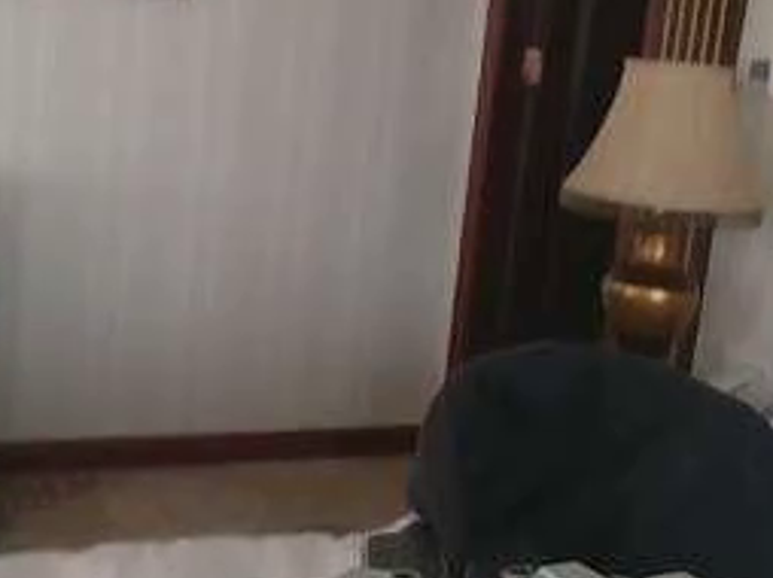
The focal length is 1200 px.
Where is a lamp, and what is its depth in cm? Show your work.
Position in the image: (664, 156)
Edge pixels: (604, 312), (727, 67)
Span in the image = sqrt((727 - 604)^2 + (312 - 67)^2) = 274 px
True span: about 57.7 cm
Distance from the camera = focal length * true span / span in the image = 1200 * 57.7 / 274 = 252.7 cm
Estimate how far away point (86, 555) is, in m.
1.535
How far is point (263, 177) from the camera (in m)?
3.570
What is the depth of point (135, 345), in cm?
350.7
